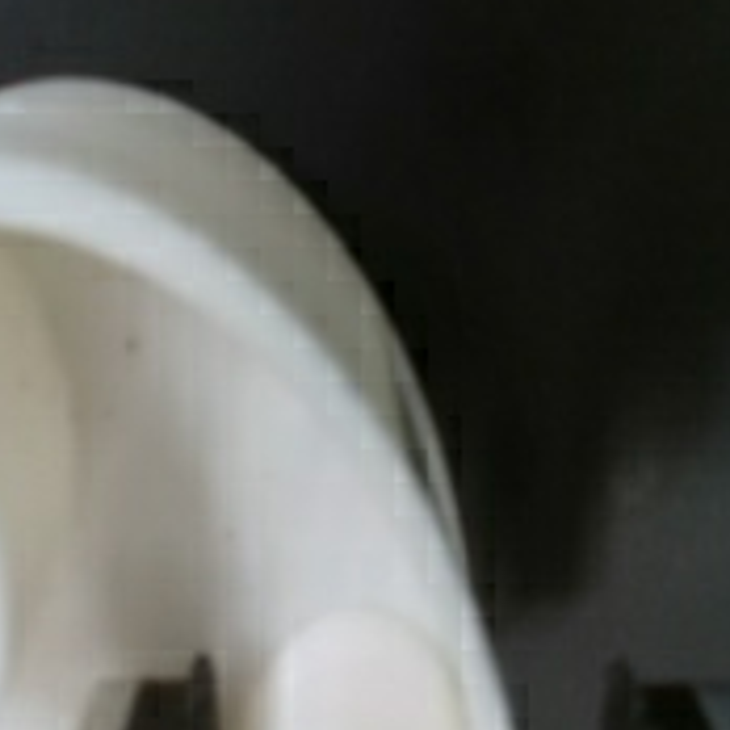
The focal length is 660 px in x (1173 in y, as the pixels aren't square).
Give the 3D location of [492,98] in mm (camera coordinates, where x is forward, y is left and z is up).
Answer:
(85, -16, 19)

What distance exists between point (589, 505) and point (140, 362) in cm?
6.2

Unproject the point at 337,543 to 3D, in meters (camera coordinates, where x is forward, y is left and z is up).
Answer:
(0.083, 0.003, -0.013)

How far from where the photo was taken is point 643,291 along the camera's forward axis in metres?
0.090

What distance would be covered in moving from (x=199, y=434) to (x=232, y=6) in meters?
0.030

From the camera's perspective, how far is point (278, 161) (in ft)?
0.279

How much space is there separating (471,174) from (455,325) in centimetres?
1.2

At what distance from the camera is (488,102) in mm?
85

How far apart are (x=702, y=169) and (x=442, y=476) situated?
41 mm

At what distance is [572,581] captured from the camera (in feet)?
0.320

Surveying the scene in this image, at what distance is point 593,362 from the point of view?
9.2 centimetres

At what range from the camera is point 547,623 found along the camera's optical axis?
0.323 ft

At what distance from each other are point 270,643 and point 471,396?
33 millimetres

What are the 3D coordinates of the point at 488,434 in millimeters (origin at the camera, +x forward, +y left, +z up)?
(93, -17, -5)

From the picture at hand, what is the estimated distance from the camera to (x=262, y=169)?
83mm

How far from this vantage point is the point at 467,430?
0.304 ft

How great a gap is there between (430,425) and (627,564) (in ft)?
0.106

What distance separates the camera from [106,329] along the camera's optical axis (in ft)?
0.260
